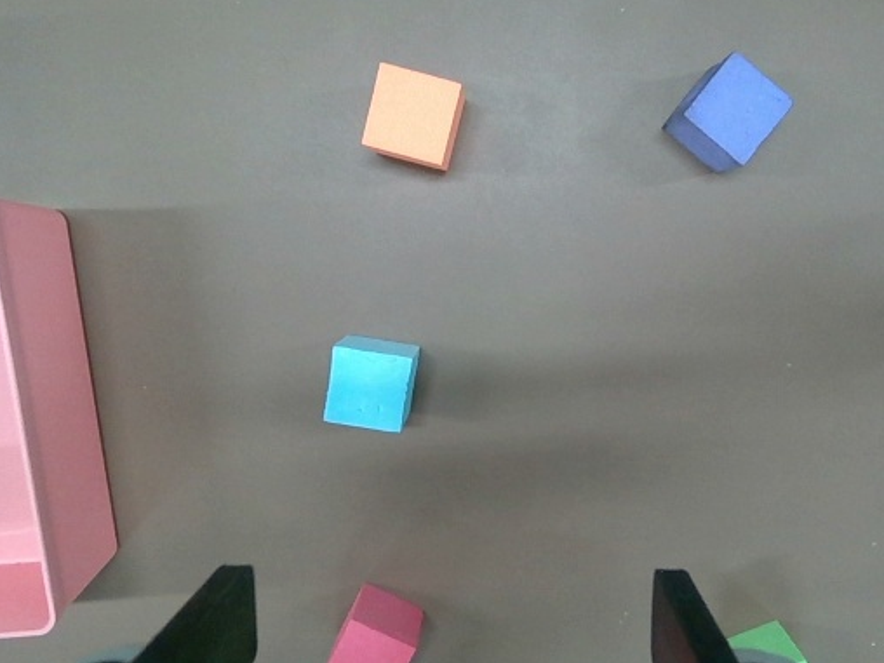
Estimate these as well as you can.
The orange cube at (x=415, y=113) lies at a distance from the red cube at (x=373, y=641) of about 416 mm.
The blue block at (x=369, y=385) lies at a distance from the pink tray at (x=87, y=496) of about 257 mm.
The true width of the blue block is 64 mm.
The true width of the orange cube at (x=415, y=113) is 64 mm.
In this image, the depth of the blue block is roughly 514 mm.
